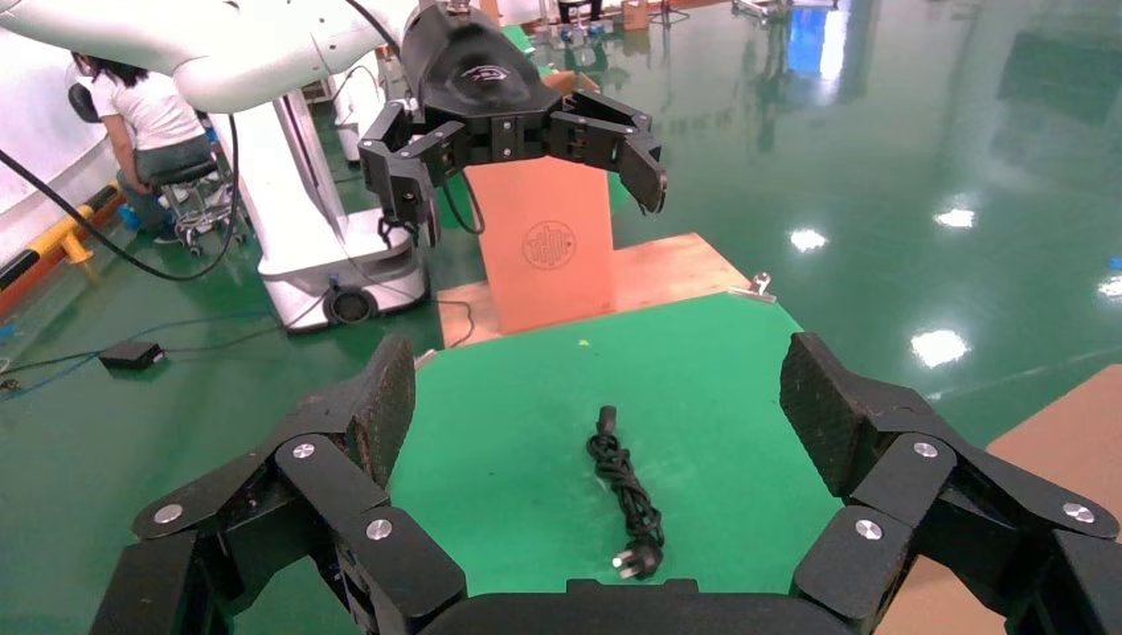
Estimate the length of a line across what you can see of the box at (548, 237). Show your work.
Real span ≈ 38.6 cm
Endpoints: (481, 251), (610, 226)
Span in the image = √((610 - 481)² + (251 - 226)²) = 131 px
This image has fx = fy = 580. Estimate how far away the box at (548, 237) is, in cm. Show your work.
Distance = focal length · real span / span in the image = 580 · 38.6 / 131 = 170.9 cm
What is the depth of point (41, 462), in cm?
181.9
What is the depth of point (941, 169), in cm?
251.3
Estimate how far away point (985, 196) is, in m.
2.296
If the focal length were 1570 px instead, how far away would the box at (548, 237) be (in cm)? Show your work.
Distance = focal length · real span / span in the image = 1570 · 38.6 / 131 = 462.6 cm
